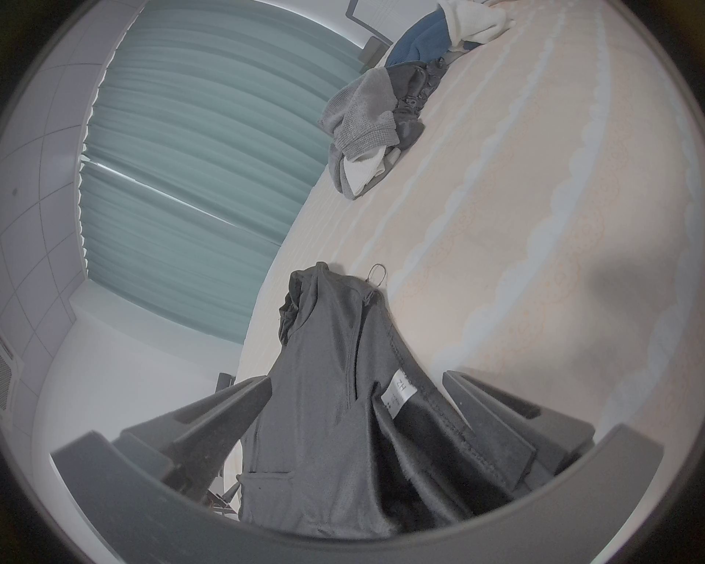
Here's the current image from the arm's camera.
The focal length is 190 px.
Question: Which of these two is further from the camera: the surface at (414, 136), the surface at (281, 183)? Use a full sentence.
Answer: Measured from the camera, the farther of the surface at (414, 136) and the surface at (281, 183) is the surface at (281, 183).

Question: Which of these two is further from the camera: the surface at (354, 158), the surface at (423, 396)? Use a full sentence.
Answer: Measured from the camera, the farther of the surface at (354, 158) and the surface at (423, 396) is the surface at (354, 158).

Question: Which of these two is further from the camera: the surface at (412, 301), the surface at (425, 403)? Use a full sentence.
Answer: Measured from the camera, the farther of the surface at (412, 301) and the surface at (425, 403) is the surface at (412, 301).

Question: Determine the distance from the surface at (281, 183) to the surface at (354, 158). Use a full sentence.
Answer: The 3D distance between the surface at (281, 183) and the surface at (354, 158) comes to 1.299 meters.

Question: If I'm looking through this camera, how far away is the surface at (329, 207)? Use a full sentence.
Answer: The depth of the surface at (329, 207) is 0.473 meters.

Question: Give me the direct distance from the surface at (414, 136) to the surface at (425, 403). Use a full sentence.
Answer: The straight-line distance between the surface at (414, 136) and the surface at (425, 403) is 0.302 meters.

